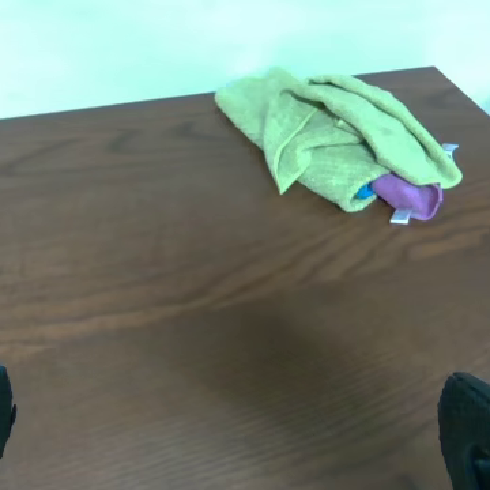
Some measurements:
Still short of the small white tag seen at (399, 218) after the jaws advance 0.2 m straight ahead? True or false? True.
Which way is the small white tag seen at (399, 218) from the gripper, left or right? right
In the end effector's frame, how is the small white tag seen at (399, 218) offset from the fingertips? Right by 0.194 m, down by 0.107 m and forward by 0.385 m.
